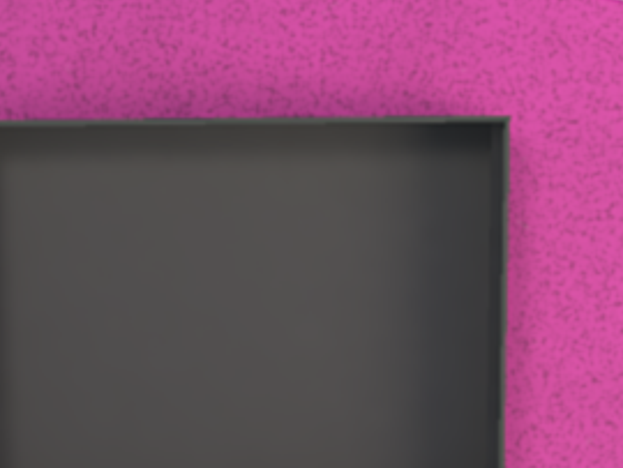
> Work out how far pixel (123, 171) is from the tray near (236, 321).
a. 8 cm
b. 17 cm
a. 8 cm
> What's the camera depth reading for the tray near (236, 321)?
a. 47 cm
b. 26 cm
c. 15 cm
a. 47 cm
> camera to pixel (123, 171) distance pls
a. 290 cm
b. 46 cm
c. 85 cm
d. 156 cm
b. 46 cm
> From the camera, how far is pixel (264, 86)?
a. 80 cm
b. 46 cm
c. 26 cm
b. 46 cm
> Is pixel (178, 372) in excess of 20 cm from the lens?
a. Yes
b. No
a. Yes
> What's the distance to pixel (174, 130) from the camera position?
a. 46 cm
b. 21 cm
a. 46 cm
> camera to pixel (501, 118) distance pls
a. 22 cm
b. 44 cm
b. 44 cm
